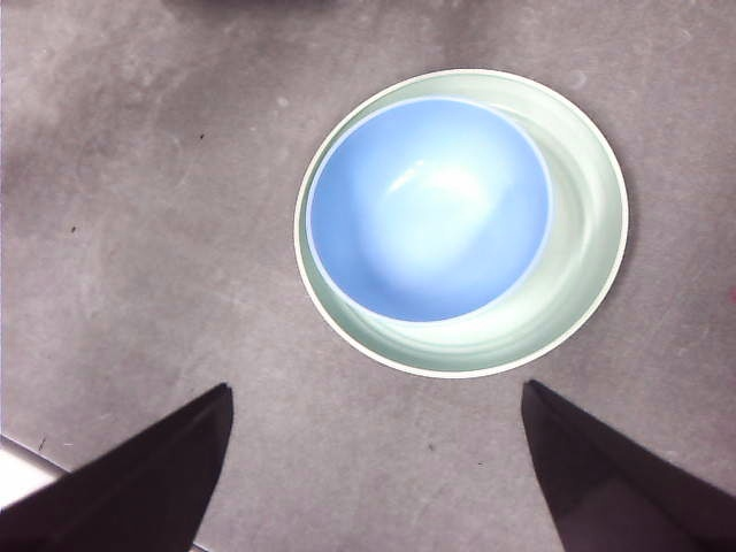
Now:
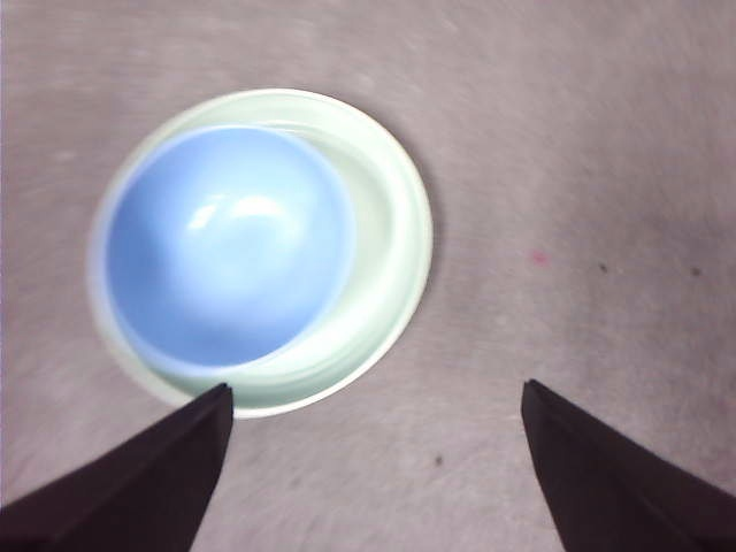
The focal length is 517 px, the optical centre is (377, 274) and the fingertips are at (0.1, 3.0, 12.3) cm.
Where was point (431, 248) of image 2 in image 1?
[620, 260]
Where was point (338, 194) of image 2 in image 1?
[539, 183]
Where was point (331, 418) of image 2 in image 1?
[477, 398]
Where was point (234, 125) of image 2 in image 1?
[452, 98]
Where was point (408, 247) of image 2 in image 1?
[594, 254]
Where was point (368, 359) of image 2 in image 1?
[528, 354]
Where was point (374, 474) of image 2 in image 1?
[509, 464]
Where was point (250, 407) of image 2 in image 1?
[404, 363]
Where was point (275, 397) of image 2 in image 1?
[429, 362]
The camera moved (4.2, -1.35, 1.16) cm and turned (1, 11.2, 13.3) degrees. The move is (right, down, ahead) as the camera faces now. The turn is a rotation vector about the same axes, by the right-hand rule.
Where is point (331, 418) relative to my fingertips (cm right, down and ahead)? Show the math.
In image 1: (477, 398)
Lens distortion: small
Without the rotation = (477, 398) rotated by (-1, -11.2, -13.3) degrees = (402, 390)
Parallax in x = 402 − 331 = 71 px
Pixels from centre = 402 − 377 = 25 px
Depth = (focal length × move right − pixels from centre × move ahead) / parallax = (517 × 4.2 − 25 × 1.16) / 71 = (2171.4 − 29) / 71 = 2142.4 / 71 = 30.2 cm
Right of the camera = (x − centre x) × depth / focal length = (331 − 377) × 30.2 / 517 = -2.7 cm
Down from the camera = (y − centre y) × depth / focal length = (418 − 274) × 30.2 / 517 = 8.4 cm
From the fingertips = (right, down, depth) − fingertips = (-2.7, 8.4, 30.2) − (0.1, 3.0, 12.3) = (-2.8, 5.4, 17.9) cm
Between the fingers? no
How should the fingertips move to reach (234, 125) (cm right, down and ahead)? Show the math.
In image 1: (452, 98)
Lens distortion: small
Without the rotation = (452, 98) rotated by (-1, -11.2, -13.3) degrees = (310, 107)
Parallax in x = 310 − 234 = 76 px
Pixels from centre = 310 − 377 = -67 px
Depth = (focal length × move right − pixels from centre × move ahead) / parallax = (517 × 4.2 − (-67) × 1.16) / 76 = (2171.4 − (-77.72)) / 76 = 2249.12 / 76 = 29.6 cm
Right of the camera = (x − centre x) × depth / focal length = (234 − 377) × 29.6 / 517 = -8.2 cm
Down from the camera = (y − centre y) × depth / focal length = (125 − 274) × 29.6 / 517 = -8.5 cm
From the fingertips = (right, down, depth) − fingertips = (-8.2, -8.5, 29.6) − (0.1, 3.0, 12.3) = (-8.3, -11.5, 17.3) cm
Between the fingers? no
